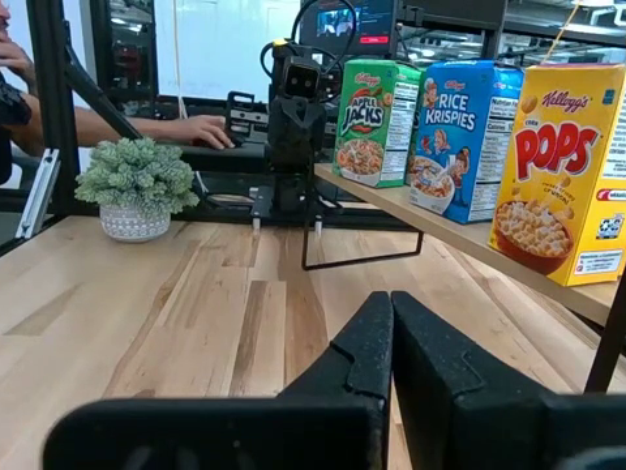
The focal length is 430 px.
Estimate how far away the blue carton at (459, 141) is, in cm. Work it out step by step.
Physical size ≈ 12.1 cm
Endpoints: (443, 216), (477, 62)
Size in the image = √((477 − 443)² + (216 − 62)²) = 158 px
Depth = focal length × physical size ÷ size in the image = 430 × 12.1 ÷ 158 = 32.9 cm
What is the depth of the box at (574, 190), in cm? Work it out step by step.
Physical size ≈ 11.7 cm
Endpoints: (552, 278), (606, 65)
Size in the image = √((606 − 552)² + (278 − 65)²) = 220 px
Depth = focal length × physical size ÷ size in the image = 430 × 11.7 ÷ 220 = 22.9 cm
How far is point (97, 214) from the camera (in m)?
0.710
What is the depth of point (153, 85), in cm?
238.1
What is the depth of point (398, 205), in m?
0.384
